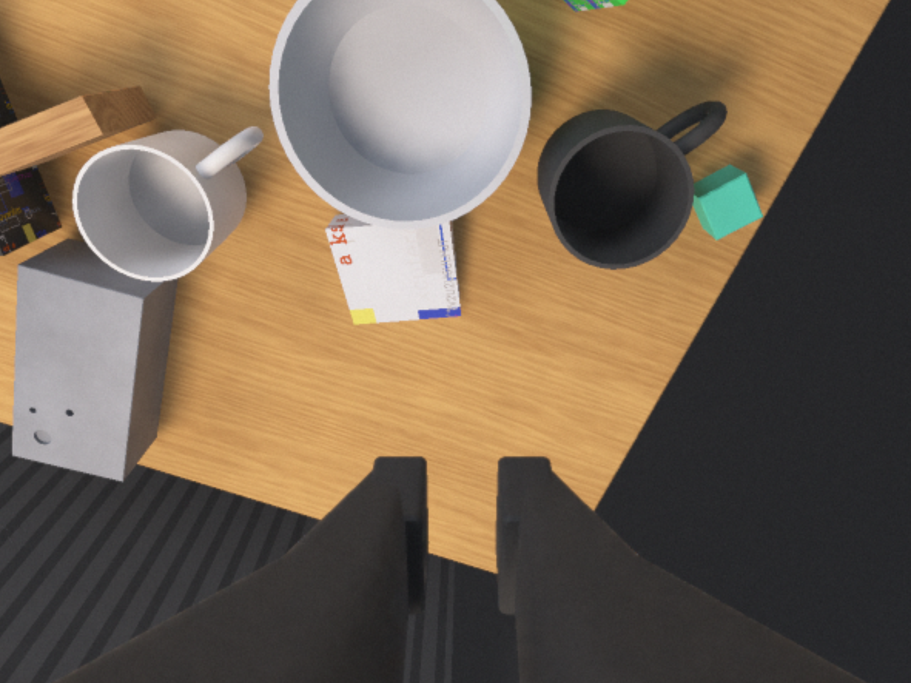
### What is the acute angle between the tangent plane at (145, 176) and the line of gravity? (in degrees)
90

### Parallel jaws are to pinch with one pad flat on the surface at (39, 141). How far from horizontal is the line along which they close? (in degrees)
90

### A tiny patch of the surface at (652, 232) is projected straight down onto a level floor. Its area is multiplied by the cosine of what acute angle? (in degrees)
90

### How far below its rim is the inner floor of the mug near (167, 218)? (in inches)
2.5

